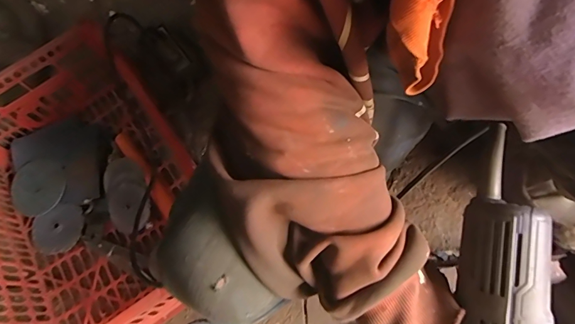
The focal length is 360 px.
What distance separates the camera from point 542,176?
1.705ft

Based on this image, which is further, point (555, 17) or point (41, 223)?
point (41, 223)

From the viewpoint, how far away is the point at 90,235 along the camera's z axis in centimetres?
56.6

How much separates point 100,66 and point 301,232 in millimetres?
545

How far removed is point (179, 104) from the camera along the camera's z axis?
64.7 centimetres

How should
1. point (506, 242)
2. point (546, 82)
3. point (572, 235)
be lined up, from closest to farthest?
point (546, 82) < point (506, 242) < point (572, 235)

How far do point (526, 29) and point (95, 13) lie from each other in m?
0.806

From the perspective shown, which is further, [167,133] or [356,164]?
[167,133]

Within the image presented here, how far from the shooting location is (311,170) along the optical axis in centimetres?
23.8

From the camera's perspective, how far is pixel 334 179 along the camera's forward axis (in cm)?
23.6

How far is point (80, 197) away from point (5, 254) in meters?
0.123

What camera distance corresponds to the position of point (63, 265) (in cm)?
56.3

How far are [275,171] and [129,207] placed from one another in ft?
1.369

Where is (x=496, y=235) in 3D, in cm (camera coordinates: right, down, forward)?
(14.3, 5.0, 24.9)

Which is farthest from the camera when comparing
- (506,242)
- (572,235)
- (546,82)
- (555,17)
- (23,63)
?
(23,63)

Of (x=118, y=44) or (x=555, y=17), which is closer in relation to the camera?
(x=555, y=17)

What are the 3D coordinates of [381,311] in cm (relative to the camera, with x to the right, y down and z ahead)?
(6.5, 10.2, 24.9)

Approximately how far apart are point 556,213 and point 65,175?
75.1cm

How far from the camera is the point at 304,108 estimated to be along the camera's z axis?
22.9cm

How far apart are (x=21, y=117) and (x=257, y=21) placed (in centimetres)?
59.4

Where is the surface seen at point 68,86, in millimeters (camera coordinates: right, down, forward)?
(-375, -128, 622)

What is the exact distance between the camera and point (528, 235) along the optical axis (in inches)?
9.52

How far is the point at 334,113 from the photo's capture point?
0.782ft
